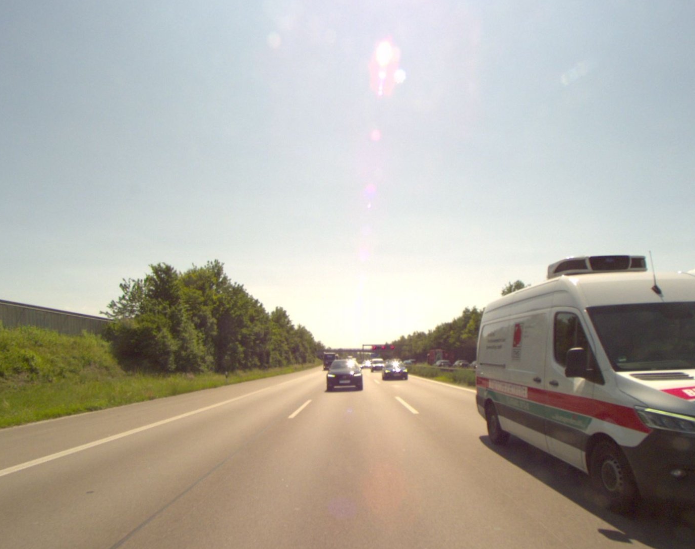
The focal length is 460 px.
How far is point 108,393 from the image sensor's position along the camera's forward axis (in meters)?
22.4

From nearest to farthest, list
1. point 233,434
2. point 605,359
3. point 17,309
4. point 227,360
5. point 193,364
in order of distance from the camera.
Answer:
point 605,359 < point 233,434 < point 17,309 < point 193,364 < point 227,360

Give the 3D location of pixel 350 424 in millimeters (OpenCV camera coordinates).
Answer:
(102, 3799, 11165)

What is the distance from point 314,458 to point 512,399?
340 centimetres

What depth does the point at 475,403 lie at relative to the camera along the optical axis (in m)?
8.48

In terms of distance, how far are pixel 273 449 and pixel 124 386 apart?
795 inches

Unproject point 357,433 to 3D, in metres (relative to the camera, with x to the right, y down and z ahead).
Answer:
(0.25, 3.57, 9.90)

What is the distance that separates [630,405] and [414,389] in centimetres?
1774

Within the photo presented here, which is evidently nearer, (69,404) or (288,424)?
(288,424)

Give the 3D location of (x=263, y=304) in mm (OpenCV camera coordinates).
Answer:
(-13441, 5141, 75507)

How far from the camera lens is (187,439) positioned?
997 cm

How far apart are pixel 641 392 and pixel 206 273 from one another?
1989 inches

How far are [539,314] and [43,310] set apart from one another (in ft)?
97.7

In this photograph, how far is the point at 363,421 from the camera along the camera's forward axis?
11.8 m

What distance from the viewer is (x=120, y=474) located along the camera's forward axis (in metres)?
6.83

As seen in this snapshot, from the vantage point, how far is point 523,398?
250 inches

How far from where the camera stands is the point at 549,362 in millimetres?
8039

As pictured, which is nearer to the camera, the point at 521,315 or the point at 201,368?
the point at 521,315

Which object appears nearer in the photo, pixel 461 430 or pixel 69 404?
pixel 461 430

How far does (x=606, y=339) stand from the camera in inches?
293

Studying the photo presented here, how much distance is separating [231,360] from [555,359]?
159 feet

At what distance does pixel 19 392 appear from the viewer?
19318mm

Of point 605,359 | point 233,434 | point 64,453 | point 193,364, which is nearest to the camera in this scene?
point 605,359
